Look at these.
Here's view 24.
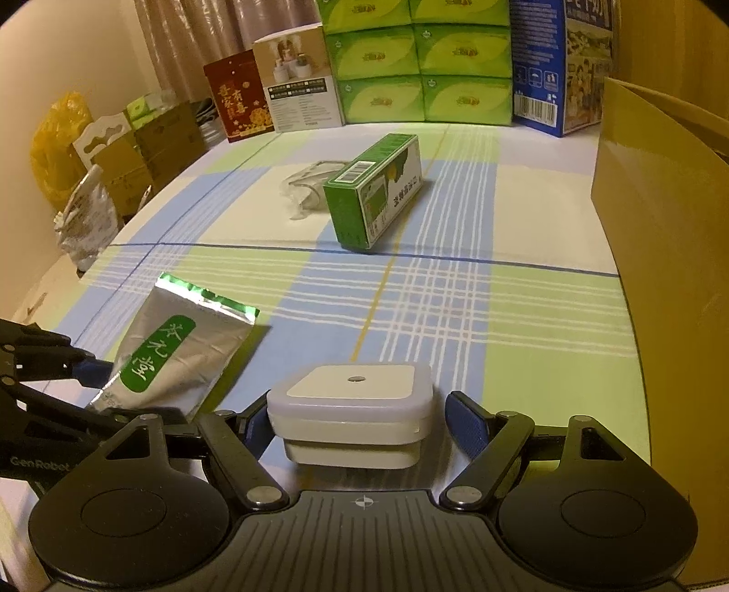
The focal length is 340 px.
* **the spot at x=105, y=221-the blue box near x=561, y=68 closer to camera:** The blue box near x=561, y=68
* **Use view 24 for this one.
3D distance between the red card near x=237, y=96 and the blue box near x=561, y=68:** 50.6 cm
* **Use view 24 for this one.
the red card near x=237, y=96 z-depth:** 47.4 cm
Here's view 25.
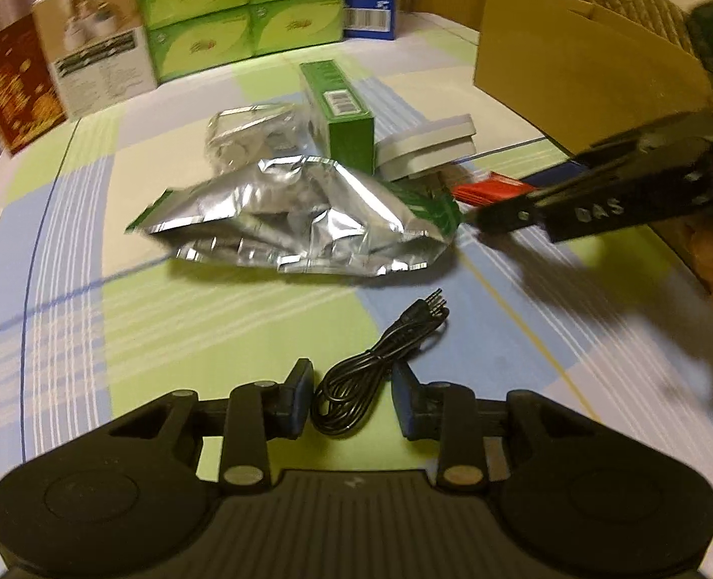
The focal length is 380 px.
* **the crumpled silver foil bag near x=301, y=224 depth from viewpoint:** 19.4 cm
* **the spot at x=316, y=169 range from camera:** 19.6 cm
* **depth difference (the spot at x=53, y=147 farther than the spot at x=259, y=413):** 22.1 cm
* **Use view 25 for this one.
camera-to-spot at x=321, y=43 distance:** 44.0 cm
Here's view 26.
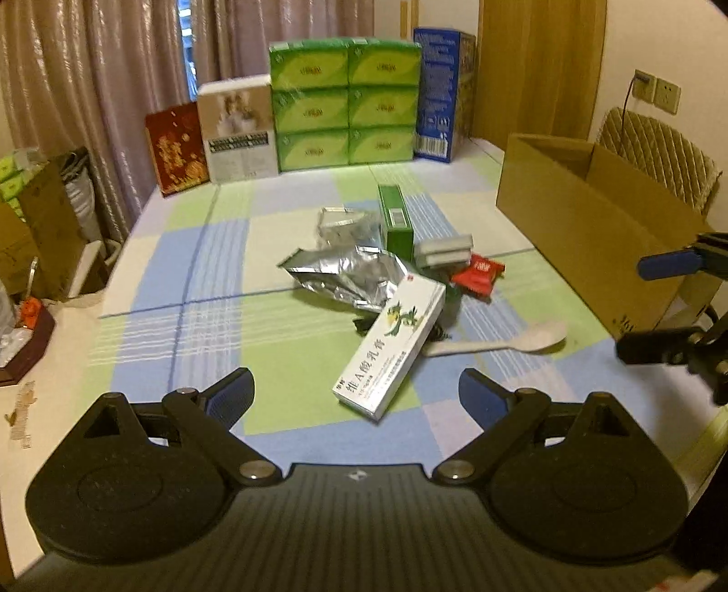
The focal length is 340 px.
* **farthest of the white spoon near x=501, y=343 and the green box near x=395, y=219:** The green box
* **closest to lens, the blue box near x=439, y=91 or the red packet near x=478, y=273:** The red packet
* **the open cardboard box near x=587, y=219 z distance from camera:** 31.5 cm
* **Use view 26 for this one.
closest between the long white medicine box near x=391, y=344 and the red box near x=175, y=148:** The long white medicine box
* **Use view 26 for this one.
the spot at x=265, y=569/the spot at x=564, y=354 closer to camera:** The spot at x=265, y=569
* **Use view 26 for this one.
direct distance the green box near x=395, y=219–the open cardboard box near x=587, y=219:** 22.5 cm
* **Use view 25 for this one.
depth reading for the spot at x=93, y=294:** 19.7 cm
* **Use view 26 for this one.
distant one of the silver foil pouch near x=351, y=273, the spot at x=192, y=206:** The spot at x=192, y=206
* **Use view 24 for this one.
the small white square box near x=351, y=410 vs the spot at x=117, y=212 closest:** The small white square box near x=351, y=410
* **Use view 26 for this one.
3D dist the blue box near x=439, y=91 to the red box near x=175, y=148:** 48.8 cm
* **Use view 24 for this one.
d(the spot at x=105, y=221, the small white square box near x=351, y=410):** 117.5 cm
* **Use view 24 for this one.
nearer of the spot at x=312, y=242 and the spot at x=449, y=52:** The spot at x=312, y=242
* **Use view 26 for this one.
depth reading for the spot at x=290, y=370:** 29.2 cm
